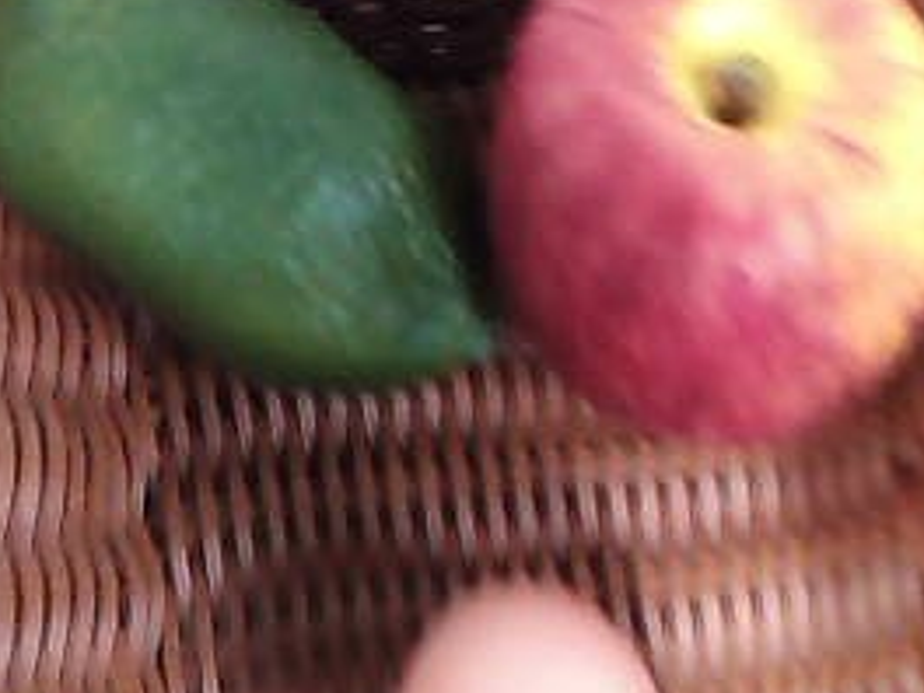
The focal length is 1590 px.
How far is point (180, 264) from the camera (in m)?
0.225
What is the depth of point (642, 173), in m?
0.211
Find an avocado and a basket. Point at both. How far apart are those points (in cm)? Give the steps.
Avocado: pixel (169, 113), depth: about 21.8 cm
Basket: pixel (120, 582), depth: about 25.6 cm
Difference in the image plane: about 6.8 cm
Depth difference = 25.6 - 21.8 = 3.8 cm
Straight-line distance = sqrt(difference in the image plane^2 + depth difference^2) = sqrt(6.8^2 + 3.8^2) = 7.8 cm
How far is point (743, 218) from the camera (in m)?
0.210
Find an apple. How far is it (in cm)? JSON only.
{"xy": [729, 148], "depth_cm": 21.2}
